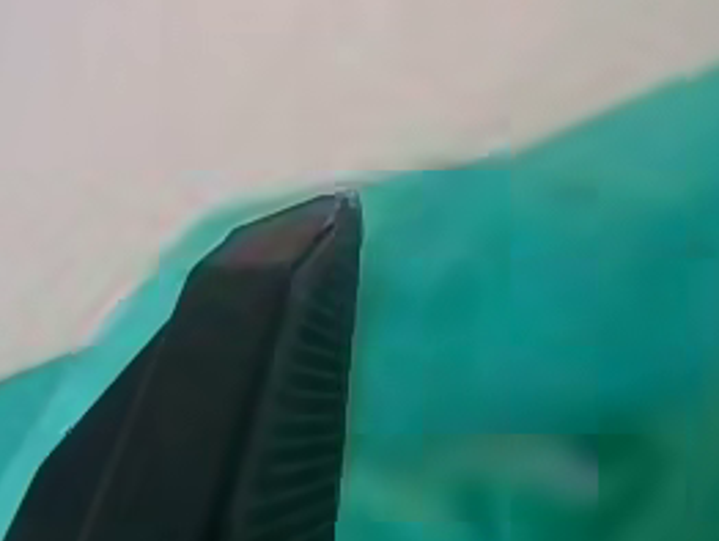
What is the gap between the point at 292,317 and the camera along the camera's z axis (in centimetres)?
7.9

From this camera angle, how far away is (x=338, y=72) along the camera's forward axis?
250mm

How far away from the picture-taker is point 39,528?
0.226ft

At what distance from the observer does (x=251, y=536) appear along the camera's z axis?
2.75 inches

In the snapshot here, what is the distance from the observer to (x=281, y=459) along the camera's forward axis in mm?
75

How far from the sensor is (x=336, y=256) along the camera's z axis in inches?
3.54

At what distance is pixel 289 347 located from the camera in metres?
0.08

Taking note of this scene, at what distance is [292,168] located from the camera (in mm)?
235
